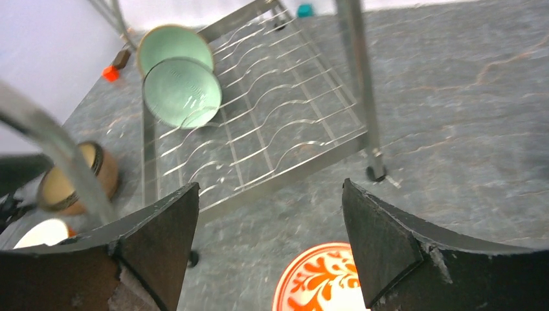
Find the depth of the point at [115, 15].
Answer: 79.3 centimetres.
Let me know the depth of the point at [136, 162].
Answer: 50.6 centimetres.
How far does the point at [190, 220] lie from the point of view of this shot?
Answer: 13.0 centimetres.
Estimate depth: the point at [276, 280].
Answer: 31.6 centimetres.
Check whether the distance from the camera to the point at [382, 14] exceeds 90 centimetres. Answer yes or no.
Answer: No.
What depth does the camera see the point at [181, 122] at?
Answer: 44.4 centimetres.
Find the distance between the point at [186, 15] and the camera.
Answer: 70.7 centimetres.
